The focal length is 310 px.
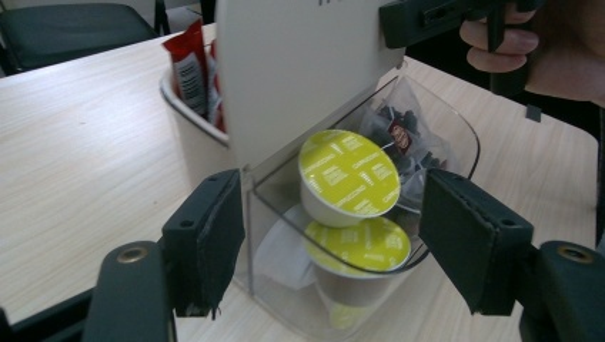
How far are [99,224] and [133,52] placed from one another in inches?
11.72

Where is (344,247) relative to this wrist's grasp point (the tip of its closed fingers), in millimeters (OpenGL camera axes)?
(12, -32, -46)

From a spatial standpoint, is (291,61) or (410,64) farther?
(410,64)

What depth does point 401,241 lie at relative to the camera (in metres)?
0.166

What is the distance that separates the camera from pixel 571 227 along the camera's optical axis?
305 mm

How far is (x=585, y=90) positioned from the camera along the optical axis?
219mm

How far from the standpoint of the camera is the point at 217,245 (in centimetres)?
7.3

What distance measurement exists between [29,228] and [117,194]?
64 millimetres

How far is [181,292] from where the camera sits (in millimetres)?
67

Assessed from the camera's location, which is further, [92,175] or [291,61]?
[92,175]

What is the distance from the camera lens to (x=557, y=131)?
42.4cm

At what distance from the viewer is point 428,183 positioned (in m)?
0.095

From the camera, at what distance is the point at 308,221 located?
170 mm

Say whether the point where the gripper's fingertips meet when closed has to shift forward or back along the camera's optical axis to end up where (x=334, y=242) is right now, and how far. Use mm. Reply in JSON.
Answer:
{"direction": "forward", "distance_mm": 48}

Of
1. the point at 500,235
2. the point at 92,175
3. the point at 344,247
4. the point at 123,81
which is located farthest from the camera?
the point at 123,81

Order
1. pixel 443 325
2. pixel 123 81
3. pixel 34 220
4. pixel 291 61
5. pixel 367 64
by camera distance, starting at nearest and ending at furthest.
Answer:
1. pixel 291 61
2. pixel 367 64
3. pixel 443 325
4. pixel 34 220
5. pixel 123 81

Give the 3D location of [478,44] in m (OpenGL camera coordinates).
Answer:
(0.120, 0.087, -0.210)

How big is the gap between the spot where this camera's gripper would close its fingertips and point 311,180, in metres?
0.046

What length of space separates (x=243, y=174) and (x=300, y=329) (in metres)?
0.135

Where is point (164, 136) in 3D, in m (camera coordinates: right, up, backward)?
(-0.147, 0.038, -0.329)

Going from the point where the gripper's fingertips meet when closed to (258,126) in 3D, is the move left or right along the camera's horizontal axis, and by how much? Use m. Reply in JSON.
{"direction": "left", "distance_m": 0.028}

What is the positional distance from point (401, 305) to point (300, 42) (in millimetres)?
201

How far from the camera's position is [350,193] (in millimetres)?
158

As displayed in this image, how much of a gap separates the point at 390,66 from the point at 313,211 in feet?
0.405

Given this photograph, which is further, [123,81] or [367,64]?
[123,81]

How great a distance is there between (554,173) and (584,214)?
0.197ft

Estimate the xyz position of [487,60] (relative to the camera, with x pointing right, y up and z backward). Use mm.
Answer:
(129, 78, -215)
